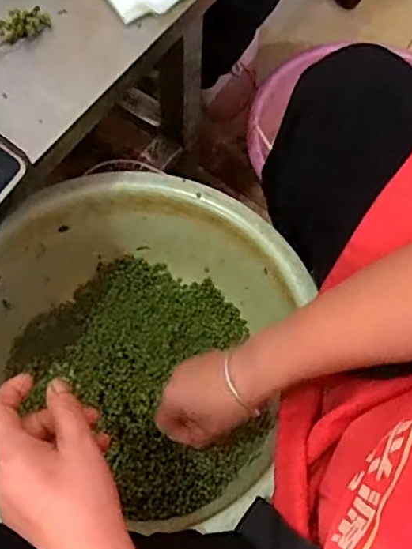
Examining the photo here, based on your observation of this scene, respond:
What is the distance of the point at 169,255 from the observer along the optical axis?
2.278ft

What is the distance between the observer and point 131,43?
21.76 inches

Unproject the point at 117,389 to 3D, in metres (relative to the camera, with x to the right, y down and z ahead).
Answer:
(-0.096, 0.125, 0.621)

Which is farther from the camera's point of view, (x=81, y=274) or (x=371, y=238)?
(x=81, y=274)

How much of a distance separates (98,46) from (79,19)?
0.04m

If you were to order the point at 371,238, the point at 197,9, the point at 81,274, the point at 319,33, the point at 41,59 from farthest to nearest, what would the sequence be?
the point at 319,33 → the point at 81,274 → the point at 197,9 → the point at 41,59 → the point at 371,238

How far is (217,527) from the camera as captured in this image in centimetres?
48.3

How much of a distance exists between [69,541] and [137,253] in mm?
421

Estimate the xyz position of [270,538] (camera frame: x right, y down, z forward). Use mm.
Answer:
(47, 191, 406)

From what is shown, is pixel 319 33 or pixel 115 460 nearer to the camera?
pixel 115 460

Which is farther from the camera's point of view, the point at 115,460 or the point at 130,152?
the point at 130,152

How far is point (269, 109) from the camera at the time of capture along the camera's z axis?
940 mm

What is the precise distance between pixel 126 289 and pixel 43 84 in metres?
0.25

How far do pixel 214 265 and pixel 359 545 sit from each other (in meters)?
0.43

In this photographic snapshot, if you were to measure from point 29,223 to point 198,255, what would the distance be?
0.19 meters

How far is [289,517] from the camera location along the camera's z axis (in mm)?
400

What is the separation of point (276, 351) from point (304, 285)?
0.15 m

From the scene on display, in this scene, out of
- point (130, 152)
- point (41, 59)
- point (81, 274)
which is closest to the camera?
point (41, 59)

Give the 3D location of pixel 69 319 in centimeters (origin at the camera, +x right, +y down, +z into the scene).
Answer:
(-16.5, 5.5, 69.8)

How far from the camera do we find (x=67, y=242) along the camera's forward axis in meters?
0.66

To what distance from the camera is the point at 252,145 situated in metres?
0.93

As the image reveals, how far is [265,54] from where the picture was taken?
46.51 inches

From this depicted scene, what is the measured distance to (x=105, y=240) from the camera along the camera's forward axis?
0.68 meters
